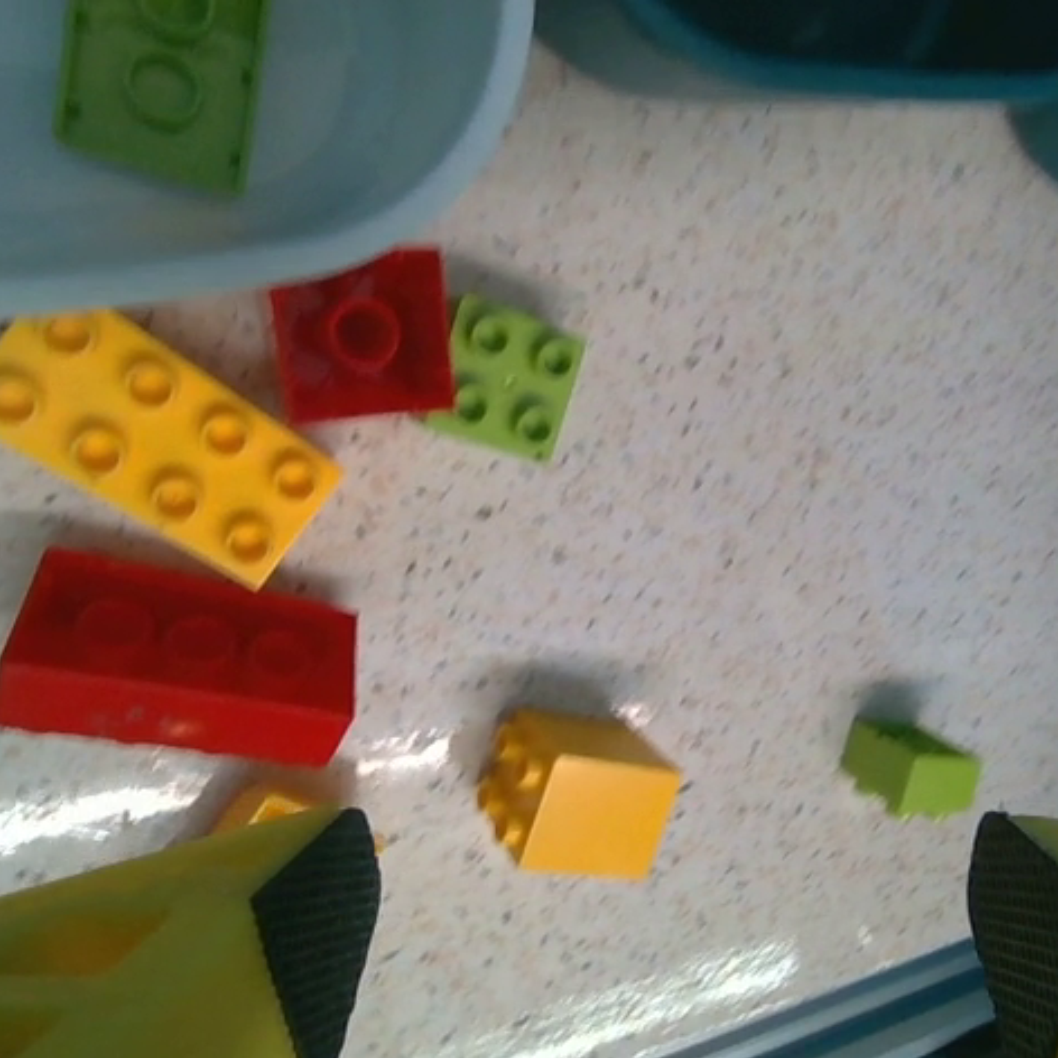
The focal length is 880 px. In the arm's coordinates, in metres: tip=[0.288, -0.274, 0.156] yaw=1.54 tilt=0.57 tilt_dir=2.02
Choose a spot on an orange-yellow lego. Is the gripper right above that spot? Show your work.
Orange-yellow lego: pixel (579, 794)
Going straight down, the gripper lands at: (390, 564)
Offset right in the image ≈ 0.037 m
Offset up in the image ≈ -0.057 m
Image right, in the arm's axes = (cos(yaw), sin(yaw)) = (cos(1.54), sin(1.54)) = (0.031, 1.000)
Image up, in the arm's axes = (-sin(yaw), cos(yaw)) = (-1.000, 0.031)
Move = offset right × image right + offset up × image up = 0.037 × (0.031, 1.000) + (-0.057) × (-1.000, 0.031) = (0.058, 0.035) m
Goal = tip + move = (0.288, -0.274) + (0.058, 0.035) = (0.346, -0.239) m
Distance to move = √(0.058² + 0.035²) = 0.068 m
Lined up (within 0.02 m)? 0.068 ≥ 0.02, so no
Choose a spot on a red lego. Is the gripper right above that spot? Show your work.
Red lego: pixel (126, 651)
Going straight down, the gripper lands at: (390, 564)
Offset right in the image ≈ -0.056 m
Offset up in the image ≈ -0.005 m
Image right, in the arm's axes = (cos(yaw), sin(yaw)) = (cos(1.54), sin(1.54)) = (0.031, 1.000)
Image up, in the arm's axes = (-sin(yaw), cos(yaw)) = (-1.000, 0.031)
Move = offset right × image right + offset up × image up = -0.056 × (0.031, 1.000) + (-0.005) × (-1.000, 0.031) = (0.003, -0.056) m
Goal = tip + move = (0.288, -0.274) + (0.003, -0.056) = (0.291, -0.330) m
Distance to move = √(0.003² + (-0.056)²) = 0.056 m
Lined up (within 0.02 m)? 0.056 ≥ 0.02, so no
